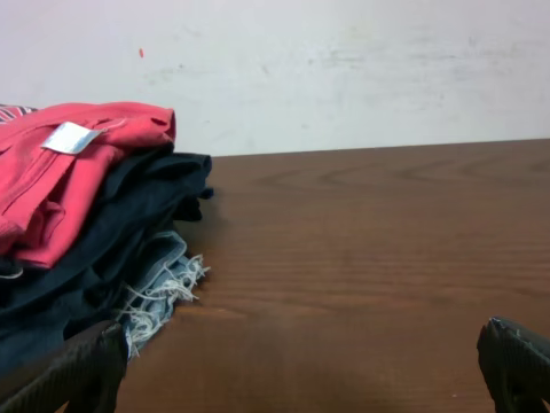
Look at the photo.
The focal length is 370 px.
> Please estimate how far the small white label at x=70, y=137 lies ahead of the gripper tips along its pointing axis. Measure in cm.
About 20.5 centimetres.
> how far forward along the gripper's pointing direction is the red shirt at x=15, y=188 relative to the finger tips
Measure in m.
About 0.147 metres.
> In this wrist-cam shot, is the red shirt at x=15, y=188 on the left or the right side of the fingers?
Left.
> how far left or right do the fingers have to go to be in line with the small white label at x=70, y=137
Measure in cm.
Left by 17.8 centimetres.
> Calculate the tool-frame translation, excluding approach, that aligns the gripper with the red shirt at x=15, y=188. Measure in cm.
Left by 18.6 centimetres, then down by 2.2 centimetres.
